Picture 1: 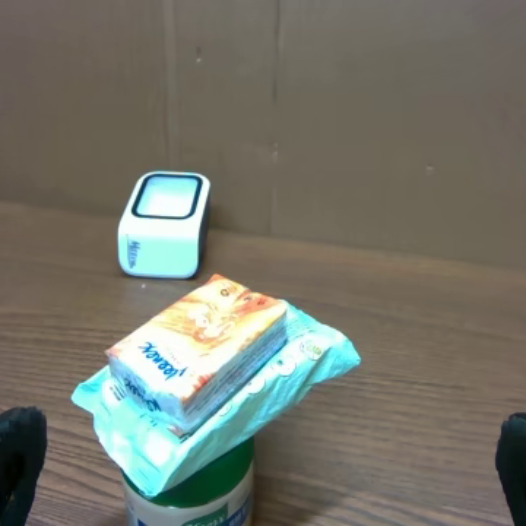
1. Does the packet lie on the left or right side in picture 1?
left
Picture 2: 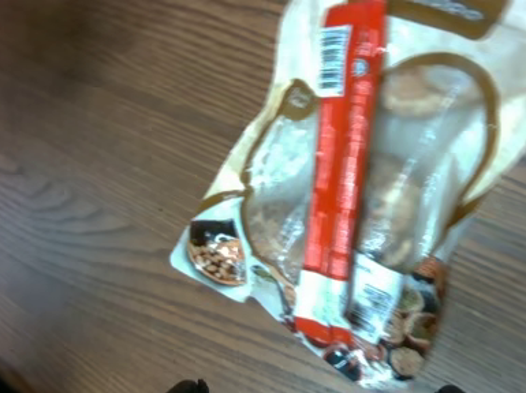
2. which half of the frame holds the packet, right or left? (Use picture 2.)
right
